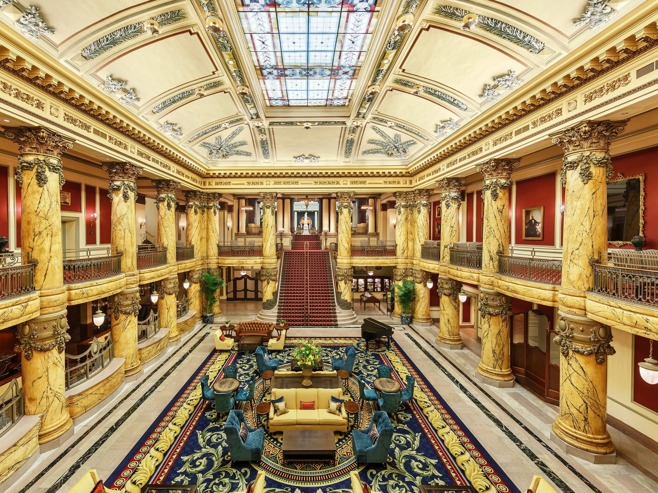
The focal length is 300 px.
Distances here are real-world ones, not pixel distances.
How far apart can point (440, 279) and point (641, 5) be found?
938cm

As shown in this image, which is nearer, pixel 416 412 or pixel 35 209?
pixel 35 209

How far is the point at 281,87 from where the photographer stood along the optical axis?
9864 millimetres

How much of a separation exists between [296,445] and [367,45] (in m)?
9.36

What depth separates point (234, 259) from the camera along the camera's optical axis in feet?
53.0

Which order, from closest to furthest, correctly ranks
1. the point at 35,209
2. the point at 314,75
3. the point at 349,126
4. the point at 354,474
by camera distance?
1. the point at 354,474
2. the point at 35,209
3. the point at 314,75
4. the point at 349,126

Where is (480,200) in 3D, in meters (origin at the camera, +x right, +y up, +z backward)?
(6.51, 1.99, -13.48)

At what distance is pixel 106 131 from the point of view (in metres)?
8.02

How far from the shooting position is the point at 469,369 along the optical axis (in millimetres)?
10652

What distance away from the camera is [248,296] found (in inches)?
858

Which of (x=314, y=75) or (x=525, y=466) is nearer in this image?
(x=525, y=466)

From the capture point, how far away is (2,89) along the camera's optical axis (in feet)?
16.8

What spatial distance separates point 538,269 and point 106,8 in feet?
36.4

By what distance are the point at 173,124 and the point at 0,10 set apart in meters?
5.69

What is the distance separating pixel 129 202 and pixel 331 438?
874cm

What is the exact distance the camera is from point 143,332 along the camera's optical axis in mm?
10957

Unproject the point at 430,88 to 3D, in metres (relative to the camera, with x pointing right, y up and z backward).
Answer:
(3.00, 4.74, -9.28)

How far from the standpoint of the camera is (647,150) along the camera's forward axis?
283 inches

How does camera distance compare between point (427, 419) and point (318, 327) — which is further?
point (318, 327)

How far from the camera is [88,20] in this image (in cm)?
571

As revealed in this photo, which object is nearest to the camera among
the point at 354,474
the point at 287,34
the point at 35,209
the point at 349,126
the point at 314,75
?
the point at 354,474

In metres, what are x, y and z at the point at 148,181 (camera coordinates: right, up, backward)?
(-8.47, 3.05, -13.85)

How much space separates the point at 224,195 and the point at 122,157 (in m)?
13.5
